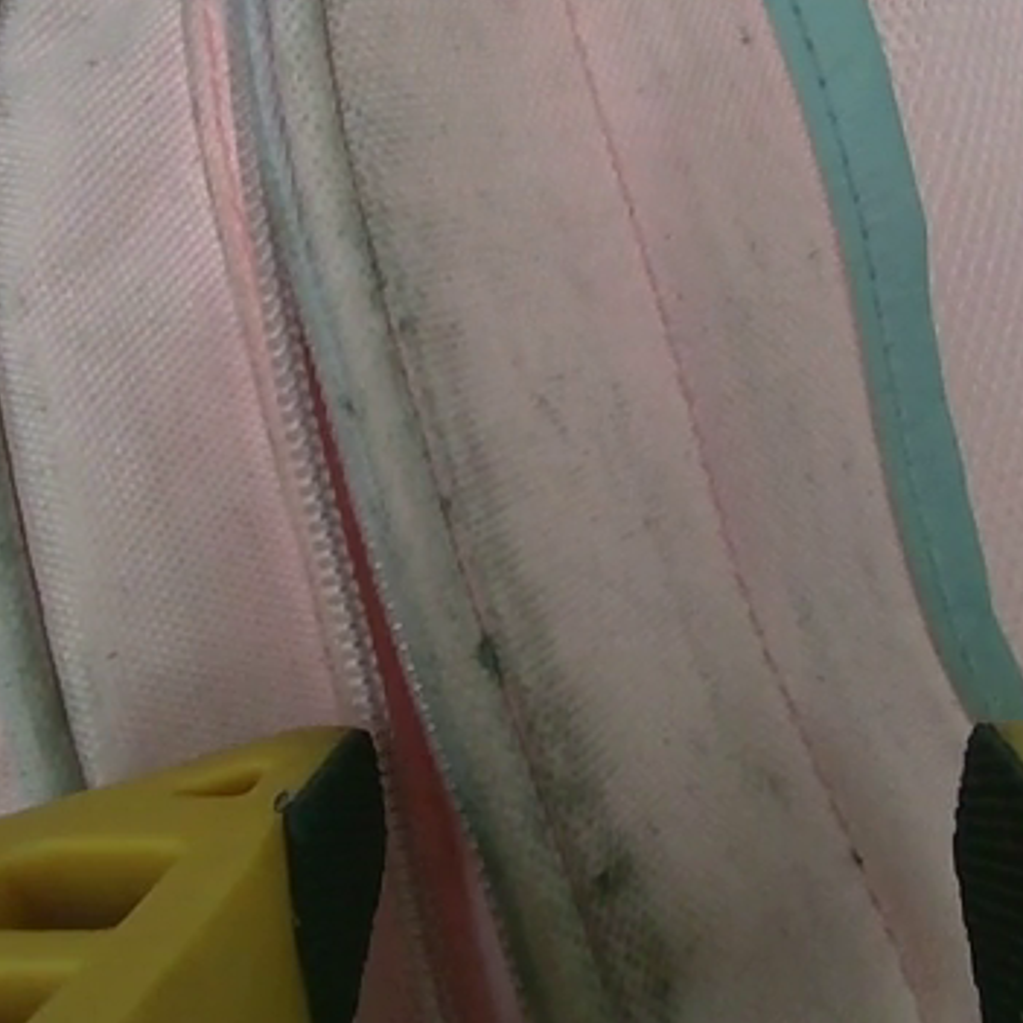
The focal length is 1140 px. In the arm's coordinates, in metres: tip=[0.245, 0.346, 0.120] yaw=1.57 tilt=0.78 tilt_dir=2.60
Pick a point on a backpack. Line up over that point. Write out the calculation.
Backpack: at (665, 246)
Where the gripper would land: (653, 787)
Gap right in the image ≈ 0.000 m
Gap up in the image ≈ 0.049 m
Image right, in the arm's axes = (cos(yaw), sin(yaw)) = (cos(1.57), sin(1.57)) = (0.001, 1.000)
Image up, in the arm's axes = (-sin(yaw), cos(yaw)) = (-1.000, 0.001)
Move = gap right × image right + gap up × image up = 0.000 × (0.001, 1.000) + 0.049 × (-1.000, 0.001) = (-0.049, 0.000) m
Goal = tip + move = (0.245, 0.346) + (-0.049, 0.000) = (0.196, 0.346) m
Distance to move = √((-0.049)² + 0.000²) = 0.049 m
Lined up to begin with (within 0.02 m)? 0.049 ≥ 0.02, so no
